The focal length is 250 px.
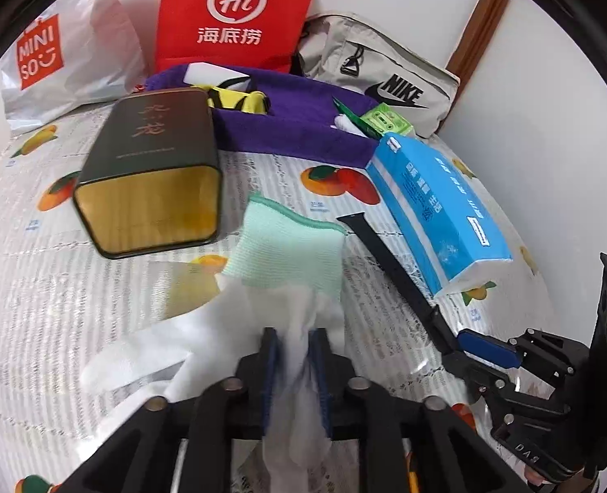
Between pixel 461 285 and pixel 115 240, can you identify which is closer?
pixel 115 240

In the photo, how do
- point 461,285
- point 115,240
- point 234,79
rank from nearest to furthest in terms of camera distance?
1. point 115,240
2. point 461,285
3. point 234,79

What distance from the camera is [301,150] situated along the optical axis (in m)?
0.235

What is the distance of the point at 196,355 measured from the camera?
102 mm

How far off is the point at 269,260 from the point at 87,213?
0.359ft

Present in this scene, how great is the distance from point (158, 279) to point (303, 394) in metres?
0.102

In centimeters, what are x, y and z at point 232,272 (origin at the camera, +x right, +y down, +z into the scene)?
(-4.0, 1.5, 13.8)

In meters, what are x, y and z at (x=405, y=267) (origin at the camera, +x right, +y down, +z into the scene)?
(0.084, 0.016, 0.194)

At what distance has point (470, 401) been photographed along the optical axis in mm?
133

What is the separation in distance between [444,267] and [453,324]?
4.9 centimetres

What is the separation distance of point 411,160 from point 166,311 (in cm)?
22.0

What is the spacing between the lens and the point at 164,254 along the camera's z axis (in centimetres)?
13.9

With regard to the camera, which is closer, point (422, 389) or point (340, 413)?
point (340, 413)

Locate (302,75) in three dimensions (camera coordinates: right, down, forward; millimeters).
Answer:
(1, -335, 408)

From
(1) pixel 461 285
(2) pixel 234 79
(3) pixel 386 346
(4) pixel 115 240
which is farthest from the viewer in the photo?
(2) pixel 234 79

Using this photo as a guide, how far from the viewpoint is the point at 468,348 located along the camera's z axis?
0.153 metres

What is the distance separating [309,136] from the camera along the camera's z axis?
22.6cm

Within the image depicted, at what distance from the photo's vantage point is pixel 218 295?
0.123m

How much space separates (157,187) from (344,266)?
128 mm

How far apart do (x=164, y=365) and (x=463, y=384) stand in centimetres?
19.9

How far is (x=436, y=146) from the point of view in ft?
1.548

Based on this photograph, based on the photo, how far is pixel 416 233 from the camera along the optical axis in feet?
0.654

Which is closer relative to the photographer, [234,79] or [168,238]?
[168,238]
